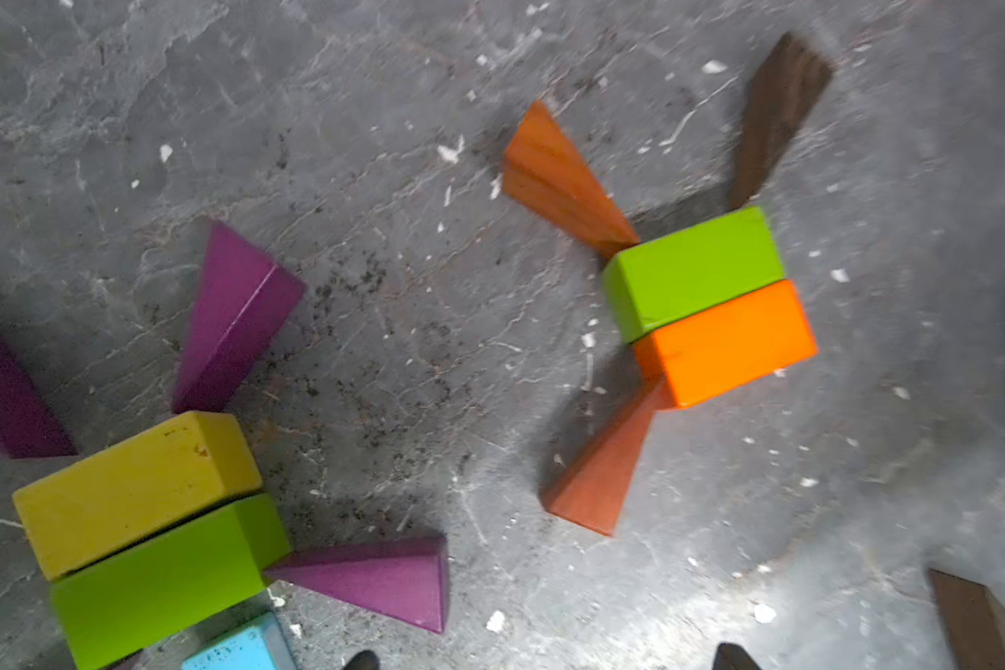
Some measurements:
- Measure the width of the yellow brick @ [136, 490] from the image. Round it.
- 3 cm.
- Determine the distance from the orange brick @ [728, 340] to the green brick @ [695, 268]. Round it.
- 3 cm.
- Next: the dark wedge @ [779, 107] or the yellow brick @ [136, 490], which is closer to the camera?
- The yellow brick.
